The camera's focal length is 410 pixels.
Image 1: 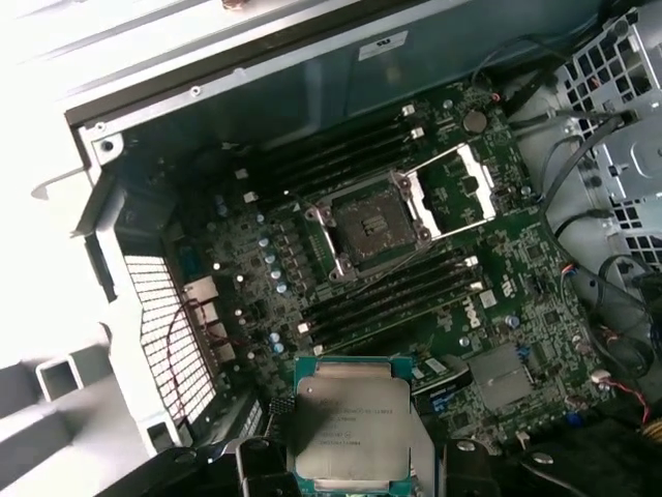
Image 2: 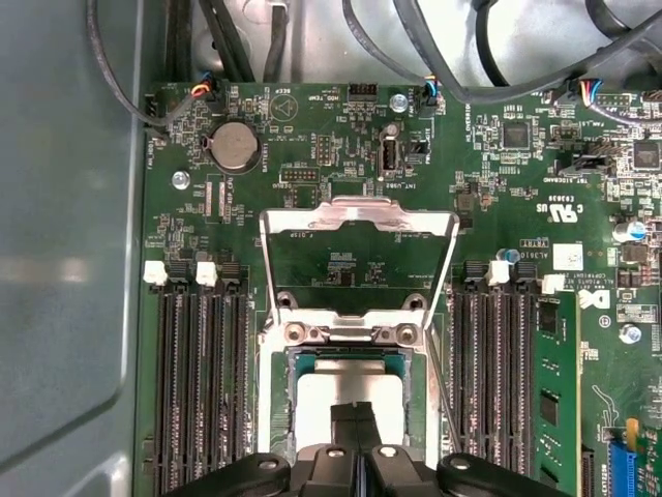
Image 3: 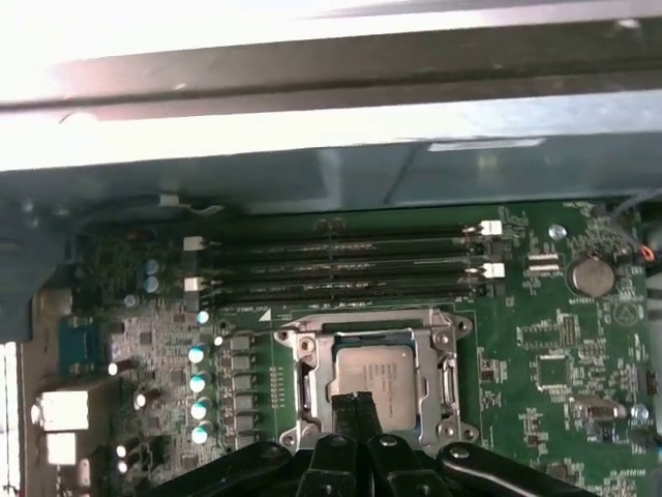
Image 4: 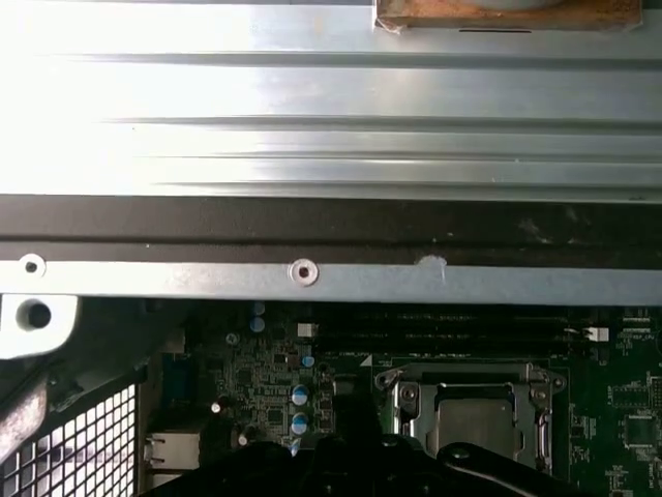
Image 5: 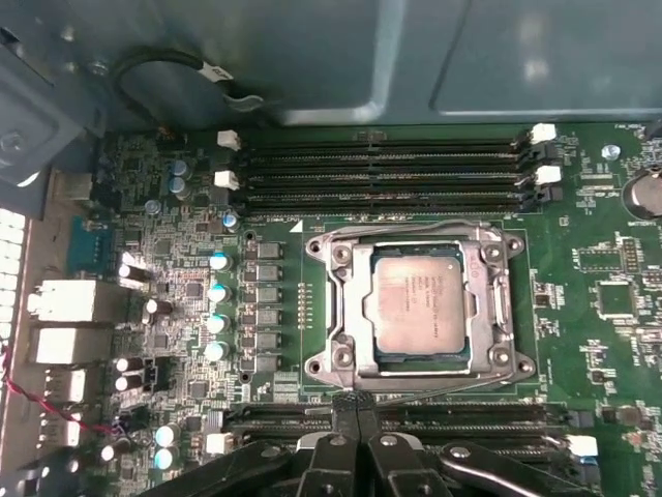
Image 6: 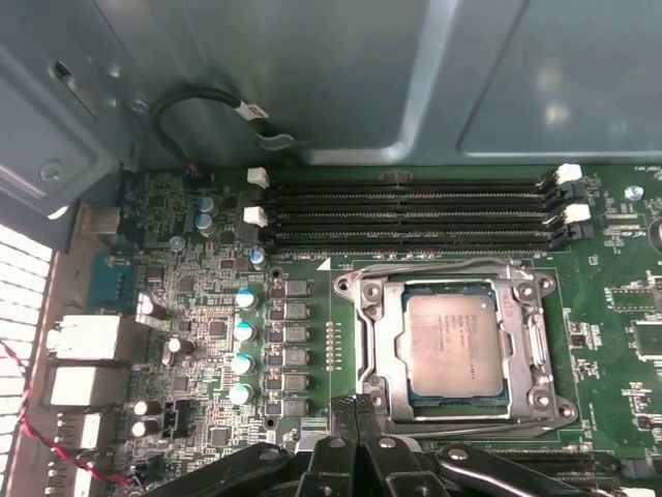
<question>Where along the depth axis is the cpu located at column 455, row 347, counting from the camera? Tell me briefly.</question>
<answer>The cpu located at column 455, row 347 sits about 175 mm away.</answer>
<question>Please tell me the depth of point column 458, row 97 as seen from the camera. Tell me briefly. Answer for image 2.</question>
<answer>Close to 162 mm.</answer>
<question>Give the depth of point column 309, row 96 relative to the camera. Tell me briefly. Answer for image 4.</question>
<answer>The depth is 249 mm.</answer>
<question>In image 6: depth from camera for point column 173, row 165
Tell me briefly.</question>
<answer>It's about 208 mm away.</answer>
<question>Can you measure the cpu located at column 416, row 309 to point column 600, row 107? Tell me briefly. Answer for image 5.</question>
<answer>That's roughly 133 mm.</answer>
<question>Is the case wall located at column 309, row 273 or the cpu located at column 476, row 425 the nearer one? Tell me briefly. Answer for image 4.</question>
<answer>Should be the case wall.</answer>
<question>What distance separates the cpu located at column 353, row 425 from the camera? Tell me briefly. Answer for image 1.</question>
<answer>Maybe 151 mm.</answer>
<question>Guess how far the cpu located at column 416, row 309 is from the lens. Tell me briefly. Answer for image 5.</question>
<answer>About 182 mm from the camera.</answer>
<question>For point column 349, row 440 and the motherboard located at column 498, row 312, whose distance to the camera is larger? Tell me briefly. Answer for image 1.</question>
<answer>The motherboard located at column 498, row 312, it's more distant.</answer>
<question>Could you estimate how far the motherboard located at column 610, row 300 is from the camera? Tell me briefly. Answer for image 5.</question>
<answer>It's about 188 mm away.</answer>
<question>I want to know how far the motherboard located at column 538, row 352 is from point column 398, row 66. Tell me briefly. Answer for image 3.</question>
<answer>Estimated: 193 mm.</answer>
